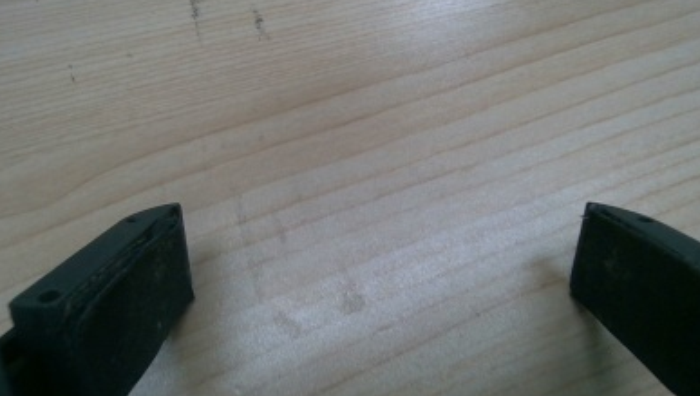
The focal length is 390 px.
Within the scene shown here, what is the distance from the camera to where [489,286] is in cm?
9.7

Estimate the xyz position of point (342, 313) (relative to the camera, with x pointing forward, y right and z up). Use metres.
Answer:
(0.094, -0.002, -0.028)

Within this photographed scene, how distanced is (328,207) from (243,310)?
1.33 inches

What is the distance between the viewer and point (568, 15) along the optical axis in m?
0.140

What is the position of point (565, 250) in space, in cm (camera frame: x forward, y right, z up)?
(10.2, 5.5, -1.3)

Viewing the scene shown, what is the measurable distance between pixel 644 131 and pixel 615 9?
53 mm

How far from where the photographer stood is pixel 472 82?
12.5 cm

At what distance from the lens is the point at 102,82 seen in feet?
0.405

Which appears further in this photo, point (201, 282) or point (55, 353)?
point (201, 282)

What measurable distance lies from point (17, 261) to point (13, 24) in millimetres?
92

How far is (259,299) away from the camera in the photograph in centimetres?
9.5

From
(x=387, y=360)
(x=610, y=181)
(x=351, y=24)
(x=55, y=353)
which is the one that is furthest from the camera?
(x=351, y=24)

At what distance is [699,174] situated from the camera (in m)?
0.112

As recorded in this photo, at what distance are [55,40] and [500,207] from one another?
155 mm

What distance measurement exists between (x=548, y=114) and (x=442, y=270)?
61mm

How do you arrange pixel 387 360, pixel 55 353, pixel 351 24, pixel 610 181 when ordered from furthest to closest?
pixel 351 24, pixel 610 181, pixel 387 360, pixel 55 353

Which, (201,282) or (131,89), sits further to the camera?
(131,89)

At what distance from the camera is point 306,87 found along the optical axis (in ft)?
0.405

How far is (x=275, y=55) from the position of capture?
0.129 m

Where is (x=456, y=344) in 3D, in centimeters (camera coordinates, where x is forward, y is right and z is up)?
(9.1, 2.5, -3.4)

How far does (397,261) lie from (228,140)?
60mm

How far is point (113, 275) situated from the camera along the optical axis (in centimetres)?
6.1

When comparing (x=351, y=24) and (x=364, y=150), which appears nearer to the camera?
(x=364, y=150)
